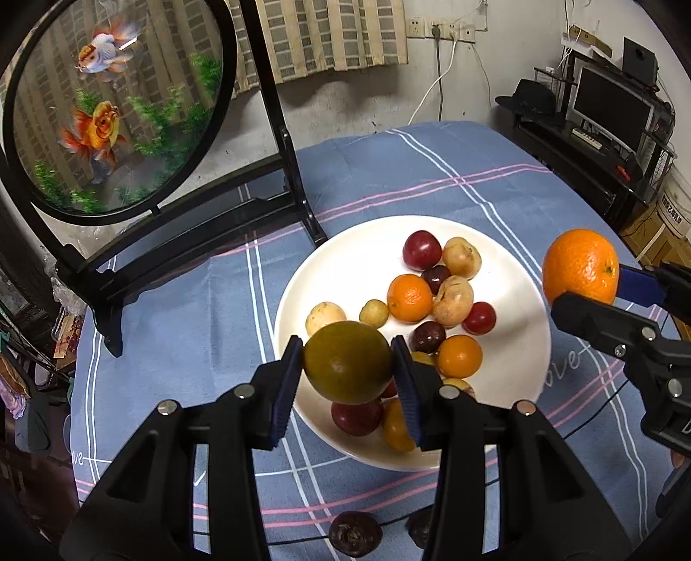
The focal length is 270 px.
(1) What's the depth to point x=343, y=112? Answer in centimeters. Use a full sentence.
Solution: The z-distance from the camera to point x=343, y=112 is 85.0 centimeters.
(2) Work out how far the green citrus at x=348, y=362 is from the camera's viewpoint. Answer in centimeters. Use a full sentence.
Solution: The distance from the camera to the green citrus at x=348, y=362 is 9.9 centimeters.
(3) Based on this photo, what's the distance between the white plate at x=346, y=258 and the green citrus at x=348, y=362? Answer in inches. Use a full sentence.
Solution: From the white plate at x=346, y=258 to the green citrus at x=348, y=362 it is 7.6 inches.
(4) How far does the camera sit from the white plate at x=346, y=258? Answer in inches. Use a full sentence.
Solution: The white plate at x=346, y=258 lies at roughly 11.2 inches from the camera.
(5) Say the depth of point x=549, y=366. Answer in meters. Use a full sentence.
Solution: Looking through the camera, point x=549, y=366 is about 0.192 meters away.
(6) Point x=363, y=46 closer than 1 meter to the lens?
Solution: Yes.
